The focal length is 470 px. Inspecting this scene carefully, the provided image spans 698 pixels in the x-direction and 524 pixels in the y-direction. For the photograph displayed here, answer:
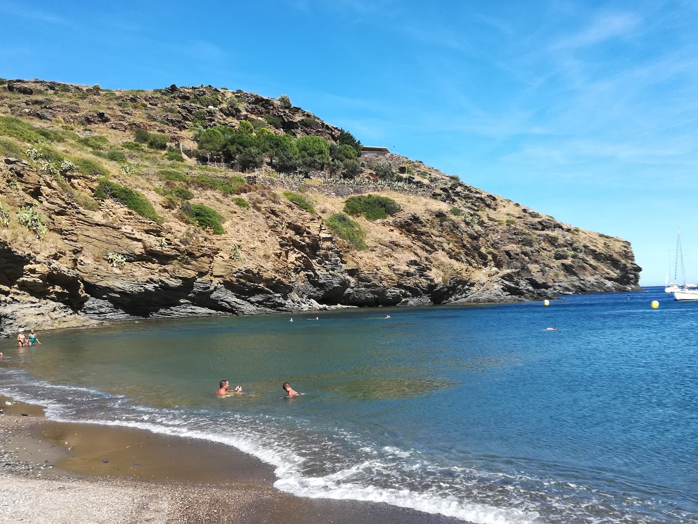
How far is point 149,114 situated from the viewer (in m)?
77.8

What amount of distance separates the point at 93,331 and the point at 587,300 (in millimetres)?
68711

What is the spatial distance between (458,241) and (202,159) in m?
37.6

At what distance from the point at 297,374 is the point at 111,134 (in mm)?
62871

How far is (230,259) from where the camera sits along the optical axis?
42293 millimetres

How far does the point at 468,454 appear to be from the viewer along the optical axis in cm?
974

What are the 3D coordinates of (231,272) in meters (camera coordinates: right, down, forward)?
(-10.66, 0.94, 42.31)

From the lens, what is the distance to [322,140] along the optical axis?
7924cm

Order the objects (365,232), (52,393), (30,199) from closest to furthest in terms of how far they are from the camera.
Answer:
(52,393) → (30,199) → (365,232)

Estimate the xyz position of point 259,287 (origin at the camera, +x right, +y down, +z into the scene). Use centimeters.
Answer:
(-856, 237, 4455)

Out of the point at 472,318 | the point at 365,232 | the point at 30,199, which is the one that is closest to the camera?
the point at 30,199

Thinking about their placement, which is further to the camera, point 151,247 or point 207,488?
point 151,247

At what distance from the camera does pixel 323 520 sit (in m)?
6.72

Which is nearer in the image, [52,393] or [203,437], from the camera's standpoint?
[203,437]

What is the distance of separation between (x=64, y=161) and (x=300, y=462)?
37.9 m

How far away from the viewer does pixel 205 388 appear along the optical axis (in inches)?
622

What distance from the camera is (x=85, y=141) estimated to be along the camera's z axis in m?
55.8

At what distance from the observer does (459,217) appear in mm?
66308

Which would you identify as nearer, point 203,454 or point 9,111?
point 203,454

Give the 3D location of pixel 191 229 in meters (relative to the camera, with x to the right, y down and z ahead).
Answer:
(-14.13, -2.94, 41.50)

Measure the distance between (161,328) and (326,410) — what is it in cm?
2387

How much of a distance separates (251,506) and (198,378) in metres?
11.1

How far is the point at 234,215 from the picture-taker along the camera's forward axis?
155ft
